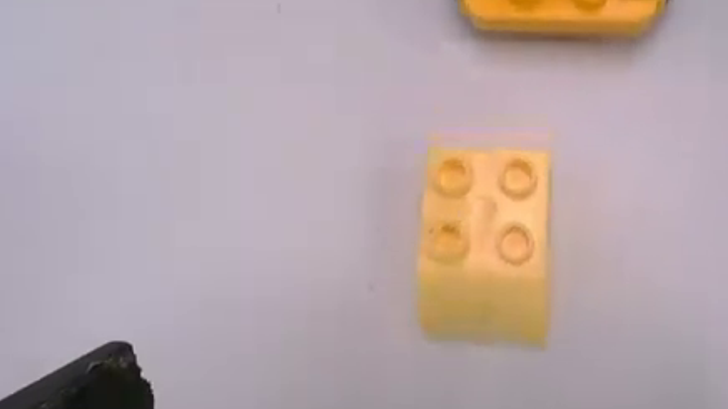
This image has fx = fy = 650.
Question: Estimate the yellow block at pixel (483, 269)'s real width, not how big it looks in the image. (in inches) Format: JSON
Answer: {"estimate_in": 1.2}

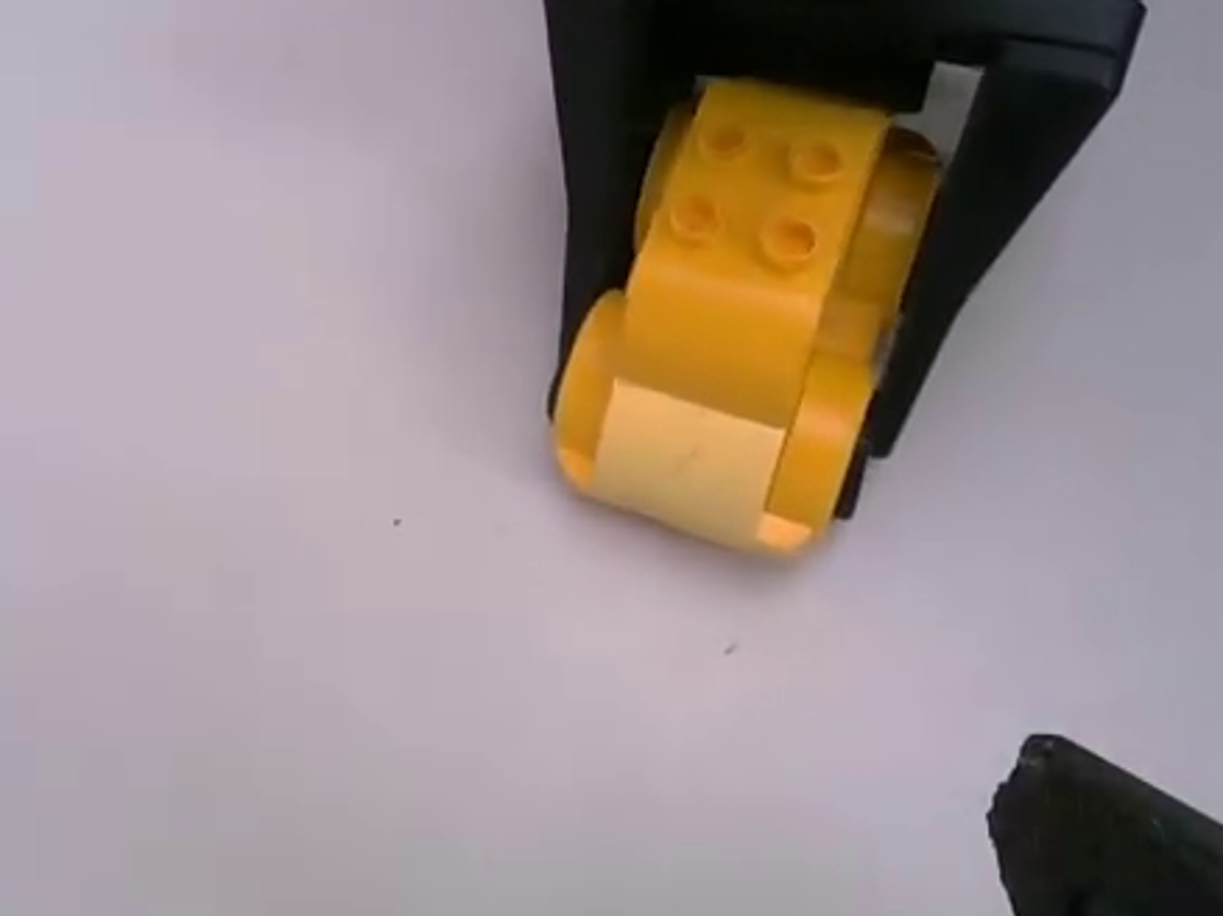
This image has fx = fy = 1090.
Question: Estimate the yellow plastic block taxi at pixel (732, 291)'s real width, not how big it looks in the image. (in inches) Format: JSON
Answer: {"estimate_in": 1.9}

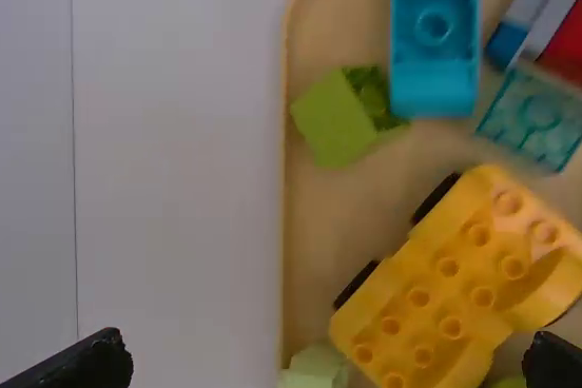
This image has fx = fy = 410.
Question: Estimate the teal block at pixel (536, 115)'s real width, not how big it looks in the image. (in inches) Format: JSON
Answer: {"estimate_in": 1.4}

